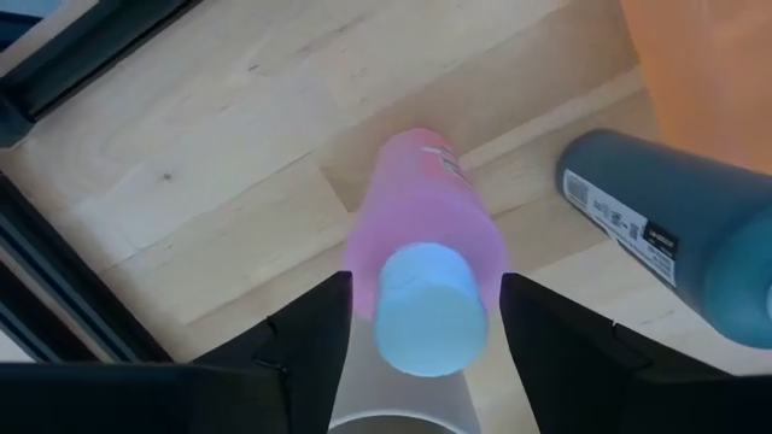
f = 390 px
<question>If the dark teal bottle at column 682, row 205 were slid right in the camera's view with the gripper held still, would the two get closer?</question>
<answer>no</answer>
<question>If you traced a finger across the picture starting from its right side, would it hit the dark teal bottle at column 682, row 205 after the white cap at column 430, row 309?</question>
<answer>no</answer>
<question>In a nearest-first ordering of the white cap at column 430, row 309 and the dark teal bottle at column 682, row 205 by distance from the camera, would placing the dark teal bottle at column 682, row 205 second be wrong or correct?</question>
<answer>correct</answer>
